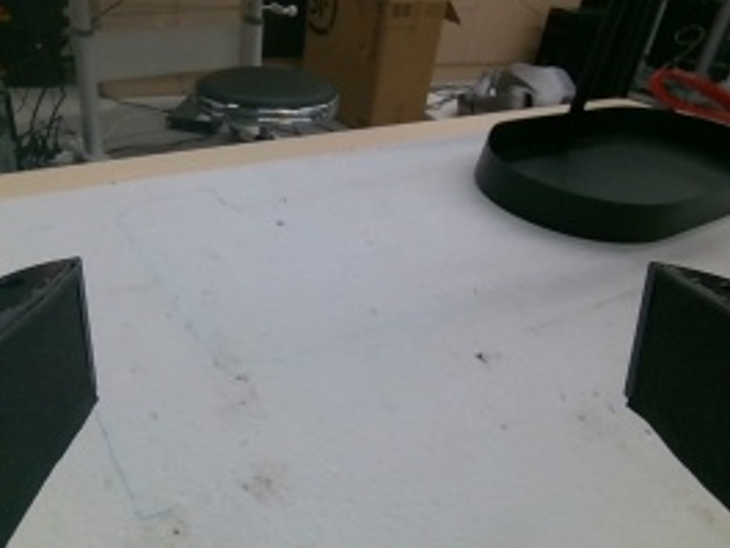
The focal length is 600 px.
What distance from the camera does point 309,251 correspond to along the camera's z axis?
368 mm

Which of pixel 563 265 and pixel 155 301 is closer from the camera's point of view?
pixel 155 301

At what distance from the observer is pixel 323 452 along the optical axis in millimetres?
236

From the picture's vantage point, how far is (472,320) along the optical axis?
1.081 feet

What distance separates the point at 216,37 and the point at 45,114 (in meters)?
0.691

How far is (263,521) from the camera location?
0.205 meters

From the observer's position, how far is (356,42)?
2.208m

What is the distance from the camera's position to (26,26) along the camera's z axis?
6.884 feet

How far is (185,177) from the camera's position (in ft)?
1.426

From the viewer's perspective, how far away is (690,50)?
346.1 cm

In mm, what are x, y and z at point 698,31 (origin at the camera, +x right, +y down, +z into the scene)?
(1812, -1332, 3431)

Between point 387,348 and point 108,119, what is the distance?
7.003 ft

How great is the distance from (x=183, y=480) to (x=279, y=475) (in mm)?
35

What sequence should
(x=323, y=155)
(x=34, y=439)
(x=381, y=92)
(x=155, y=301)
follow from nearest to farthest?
(x=34, y=439) < (x=155, y=301) < (x=323, y=155) < (x=381, y=92)

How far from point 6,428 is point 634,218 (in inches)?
16.51

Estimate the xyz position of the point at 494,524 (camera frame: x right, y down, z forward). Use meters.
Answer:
(0.045, 0.089, 0.221)

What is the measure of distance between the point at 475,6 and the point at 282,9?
113.6cm

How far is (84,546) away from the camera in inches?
7.31

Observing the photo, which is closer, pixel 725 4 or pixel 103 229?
pixel 103 229

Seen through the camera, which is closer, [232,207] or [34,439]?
[34,439]

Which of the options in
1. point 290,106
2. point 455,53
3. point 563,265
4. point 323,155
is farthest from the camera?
point 455,53

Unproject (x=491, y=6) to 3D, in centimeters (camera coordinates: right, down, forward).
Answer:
(61.8, -132.2, 299.1)

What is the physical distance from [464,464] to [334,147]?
0.355 metres
